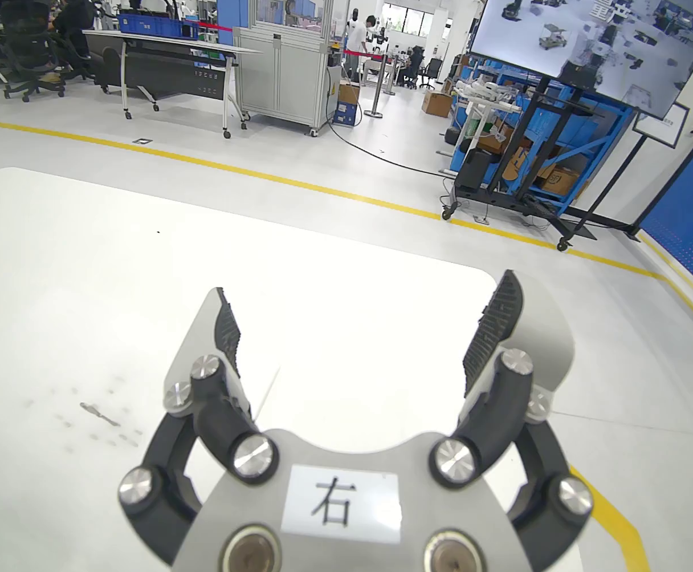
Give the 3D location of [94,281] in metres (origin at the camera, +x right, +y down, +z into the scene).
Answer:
(-0.328, -0.005, 0.332)

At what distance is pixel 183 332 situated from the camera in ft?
1.022

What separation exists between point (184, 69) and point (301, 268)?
3.245 m

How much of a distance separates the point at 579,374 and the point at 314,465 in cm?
166.9

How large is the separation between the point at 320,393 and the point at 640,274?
2.866m

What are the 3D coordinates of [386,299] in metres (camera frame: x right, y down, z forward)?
(0.061, 0.019, 0.407)

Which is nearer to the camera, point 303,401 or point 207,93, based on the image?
point 303,401

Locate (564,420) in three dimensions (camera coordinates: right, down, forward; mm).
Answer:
(881, 544, 1081)

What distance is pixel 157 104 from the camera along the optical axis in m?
2.828

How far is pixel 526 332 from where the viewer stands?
0.078 m

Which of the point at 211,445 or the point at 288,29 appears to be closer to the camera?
the point at 211,445

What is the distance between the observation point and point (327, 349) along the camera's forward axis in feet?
1.095

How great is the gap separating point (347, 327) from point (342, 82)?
4.258 meters

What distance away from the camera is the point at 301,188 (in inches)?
85.62

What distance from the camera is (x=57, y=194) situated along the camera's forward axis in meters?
0.431

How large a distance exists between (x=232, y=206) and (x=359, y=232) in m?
0.907

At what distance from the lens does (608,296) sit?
1.721 metres

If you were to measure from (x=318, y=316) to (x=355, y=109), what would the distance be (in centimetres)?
427.5

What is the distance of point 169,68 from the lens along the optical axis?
94.37 inches

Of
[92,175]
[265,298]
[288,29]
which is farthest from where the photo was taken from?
[288,29]

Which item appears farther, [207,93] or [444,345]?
[207,93]

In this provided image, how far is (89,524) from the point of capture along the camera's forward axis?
18.8cm

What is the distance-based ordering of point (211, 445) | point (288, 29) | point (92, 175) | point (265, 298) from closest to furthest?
point (211, 445), point (265, 298), point (92, 175), point (288, 29)
